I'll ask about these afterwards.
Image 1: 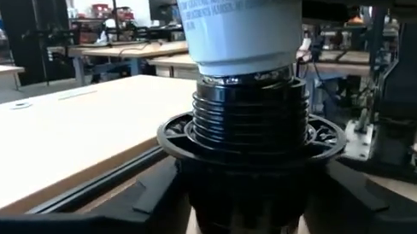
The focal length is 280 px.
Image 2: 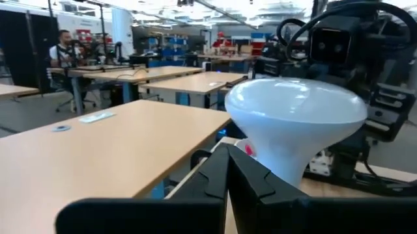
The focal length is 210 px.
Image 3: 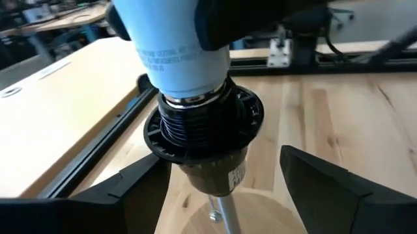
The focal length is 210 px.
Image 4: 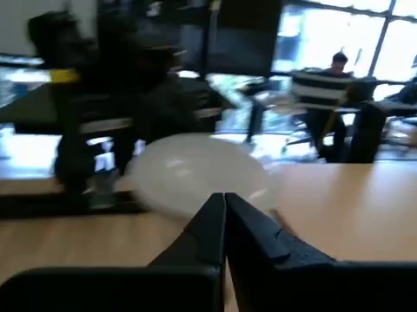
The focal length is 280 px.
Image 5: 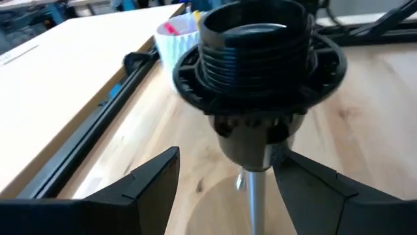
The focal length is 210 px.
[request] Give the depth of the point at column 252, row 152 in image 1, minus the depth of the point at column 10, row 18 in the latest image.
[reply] -238.5 cm
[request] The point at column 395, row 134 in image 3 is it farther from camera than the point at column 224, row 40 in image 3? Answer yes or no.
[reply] Yes
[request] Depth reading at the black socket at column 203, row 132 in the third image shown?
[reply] 8.1 cm
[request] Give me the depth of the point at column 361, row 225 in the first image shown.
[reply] 6.2 cm
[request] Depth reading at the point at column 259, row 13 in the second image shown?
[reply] 503.7 cm
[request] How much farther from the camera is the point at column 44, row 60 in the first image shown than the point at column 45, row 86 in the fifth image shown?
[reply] 279.7 cm
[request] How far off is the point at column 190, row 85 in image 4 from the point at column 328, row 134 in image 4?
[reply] 241.3 cm
